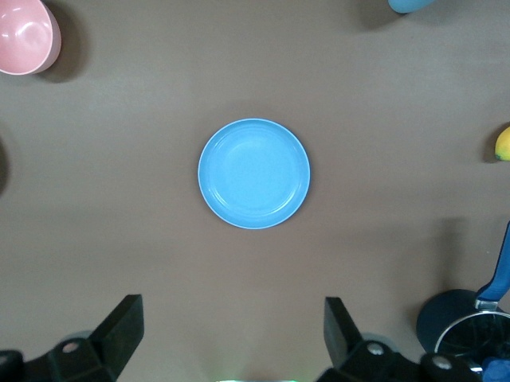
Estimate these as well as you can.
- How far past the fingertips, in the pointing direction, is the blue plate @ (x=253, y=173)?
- Around 0.414 m.
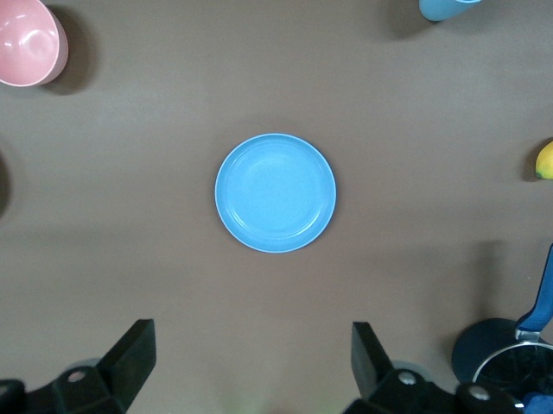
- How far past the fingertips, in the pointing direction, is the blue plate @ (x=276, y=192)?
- Around 0.415 m.
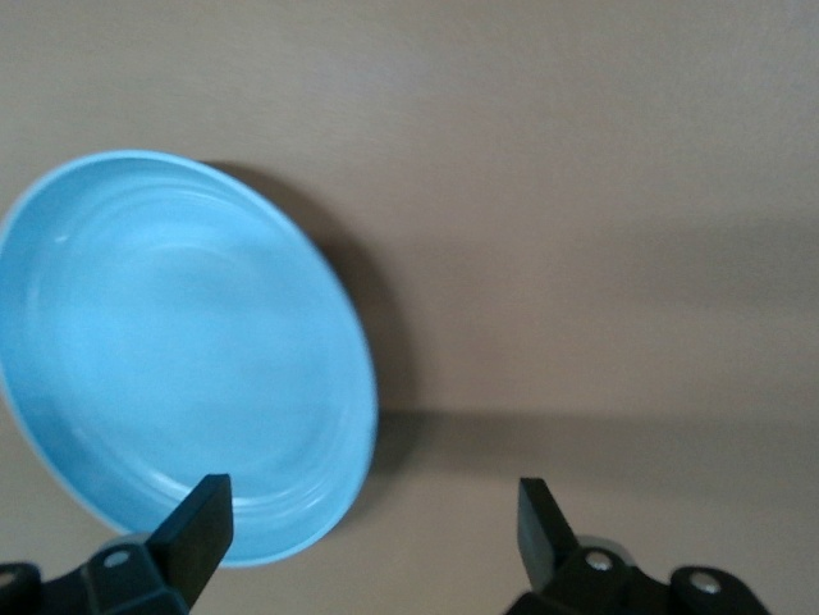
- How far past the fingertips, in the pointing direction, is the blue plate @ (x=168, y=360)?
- Around 0.085 m.
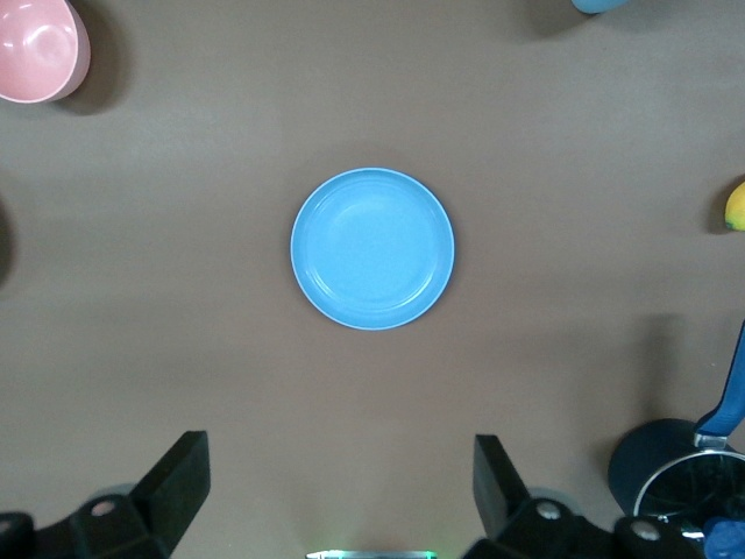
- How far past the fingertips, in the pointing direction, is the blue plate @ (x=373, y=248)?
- Around 0.414 m.
